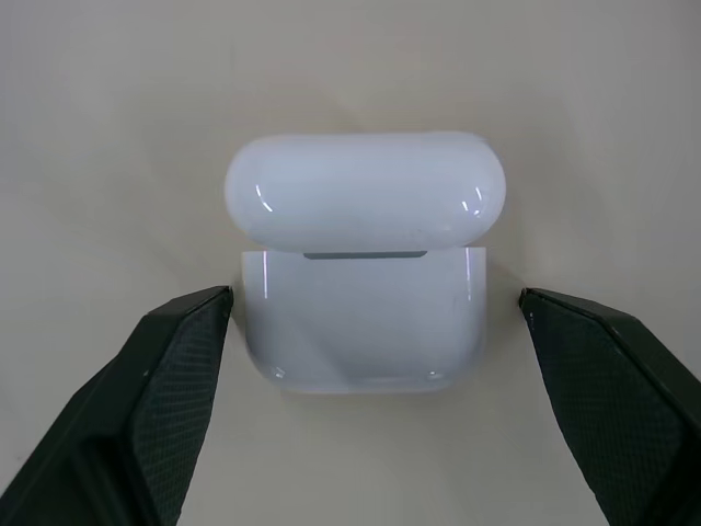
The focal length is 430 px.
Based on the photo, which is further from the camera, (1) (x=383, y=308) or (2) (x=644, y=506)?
(1) (x=383, y=308)

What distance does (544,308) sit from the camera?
3.42 inches

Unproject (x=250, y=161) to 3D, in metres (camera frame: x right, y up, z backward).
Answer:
(-0.016, 0.016, -0.069)

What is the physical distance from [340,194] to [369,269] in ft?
0.075

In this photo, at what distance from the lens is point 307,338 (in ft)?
0.284

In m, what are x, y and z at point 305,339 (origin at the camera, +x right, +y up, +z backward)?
(-0.009, -0.015, -0.087)

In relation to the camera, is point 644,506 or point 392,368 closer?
point 644,506

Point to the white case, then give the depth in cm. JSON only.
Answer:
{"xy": [362, 264], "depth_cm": 8.7}

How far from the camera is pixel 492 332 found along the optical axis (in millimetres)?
99

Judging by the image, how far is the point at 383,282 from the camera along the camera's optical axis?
0.283 feet

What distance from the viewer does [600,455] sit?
70 millimetres

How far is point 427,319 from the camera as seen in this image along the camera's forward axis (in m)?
0.086

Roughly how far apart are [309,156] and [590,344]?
2.22 inches

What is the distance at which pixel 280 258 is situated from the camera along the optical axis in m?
0.089

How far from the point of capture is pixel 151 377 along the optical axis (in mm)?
60

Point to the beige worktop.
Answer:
[351, 67]

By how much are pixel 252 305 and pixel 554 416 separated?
0.068 metres
